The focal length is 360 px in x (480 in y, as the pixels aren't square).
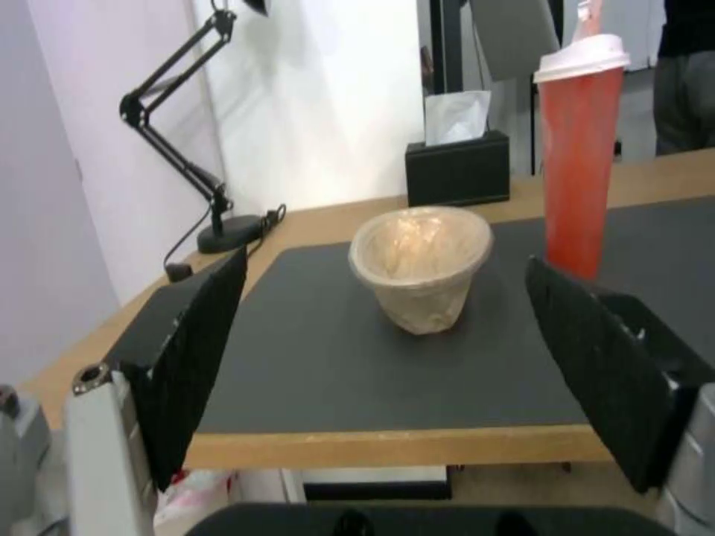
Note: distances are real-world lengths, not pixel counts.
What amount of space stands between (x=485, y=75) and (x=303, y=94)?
83.97 inches

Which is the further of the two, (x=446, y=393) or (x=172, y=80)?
(x=172, y=80)

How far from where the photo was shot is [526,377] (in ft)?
1.004

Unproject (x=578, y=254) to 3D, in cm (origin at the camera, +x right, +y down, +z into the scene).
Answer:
(25.4, -1.2, 41.0)

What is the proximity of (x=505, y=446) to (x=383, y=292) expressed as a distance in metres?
0.136

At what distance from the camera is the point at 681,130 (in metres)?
1.031

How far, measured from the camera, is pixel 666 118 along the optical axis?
3.509 feet

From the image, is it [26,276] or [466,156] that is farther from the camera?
[26,276]

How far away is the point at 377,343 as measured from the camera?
0.386m

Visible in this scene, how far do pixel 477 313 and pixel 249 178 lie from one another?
28.63 inches

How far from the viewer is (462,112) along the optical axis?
72.3 cm

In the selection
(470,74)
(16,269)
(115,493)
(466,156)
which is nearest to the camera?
(115,493)

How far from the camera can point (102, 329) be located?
0.545 metres

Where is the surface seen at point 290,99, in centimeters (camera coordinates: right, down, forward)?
(-16.3, -31.2, 88.6)

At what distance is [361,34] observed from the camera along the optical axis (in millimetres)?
823

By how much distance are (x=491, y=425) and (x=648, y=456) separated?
20.7 centimetres

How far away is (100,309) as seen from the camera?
100.0cm

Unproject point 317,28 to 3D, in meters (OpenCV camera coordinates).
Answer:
(-0.090, -0.419, 0.836)

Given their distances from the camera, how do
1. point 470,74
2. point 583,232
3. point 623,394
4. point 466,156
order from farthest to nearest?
point 470,74 → point 466,156 → point 583,232 → point 623,394

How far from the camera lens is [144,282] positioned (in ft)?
3.394

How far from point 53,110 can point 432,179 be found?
3.142ft

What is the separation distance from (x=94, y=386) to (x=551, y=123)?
0.434 metres

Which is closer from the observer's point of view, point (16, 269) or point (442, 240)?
point (442, 240)
